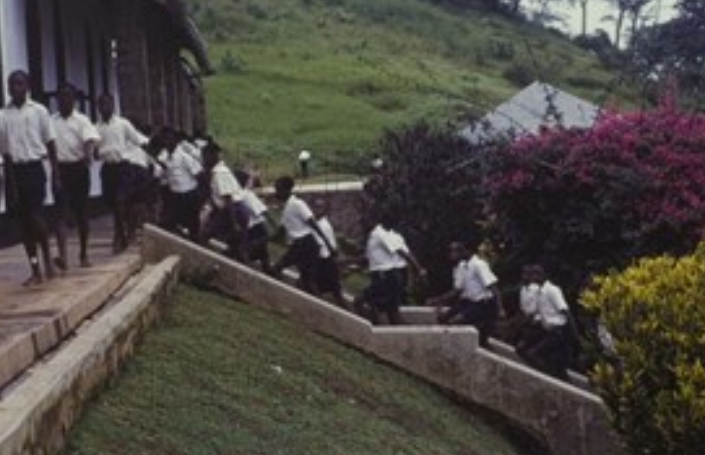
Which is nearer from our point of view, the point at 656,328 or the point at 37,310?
the point at 37,310

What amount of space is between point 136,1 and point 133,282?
10.9 metres

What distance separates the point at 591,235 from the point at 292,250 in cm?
277

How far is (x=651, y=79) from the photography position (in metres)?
15.1

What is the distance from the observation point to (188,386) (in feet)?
25.0

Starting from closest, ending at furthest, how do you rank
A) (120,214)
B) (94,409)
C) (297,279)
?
(94,409) → (120,214) → (297,279)

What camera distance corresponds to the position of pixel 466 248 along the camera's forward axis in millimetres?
17661

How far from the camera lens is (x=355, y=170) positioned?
30.6 meters

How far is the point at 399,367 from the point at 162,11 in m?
9.93

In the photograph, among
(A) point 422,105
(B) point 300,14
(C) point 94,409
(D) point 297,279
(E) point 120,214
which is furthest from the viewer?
(B) point 300,14

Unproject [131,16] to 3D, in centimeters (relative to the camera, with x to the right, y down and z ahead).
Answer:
(-313, -299, 2010)

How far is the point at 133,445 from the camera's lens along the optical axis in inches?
238

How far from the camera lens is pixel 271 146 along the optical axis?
111 feet

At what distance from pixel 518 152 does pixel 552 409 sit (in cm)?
287

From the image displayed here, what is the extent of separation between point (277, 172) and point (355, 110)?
873cm

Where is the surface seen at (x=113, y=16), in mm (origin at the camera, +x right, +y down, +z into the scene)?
(-3388, -2988, 20127)

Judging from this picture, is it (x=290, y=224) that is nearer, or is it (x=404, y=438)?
(x=404, y=438)

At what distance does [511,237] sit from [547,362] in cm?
172

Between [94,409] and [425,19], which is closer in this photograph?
[94,409]

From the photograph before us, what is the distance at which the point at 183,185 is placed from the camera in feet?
42.3

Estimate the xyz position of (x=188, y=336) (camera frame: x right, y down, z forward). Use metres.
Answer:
(-1.05, 0.70, 9.11)

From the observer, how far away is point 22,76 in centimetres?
827

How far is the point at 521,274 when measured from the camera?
1424 centimetres
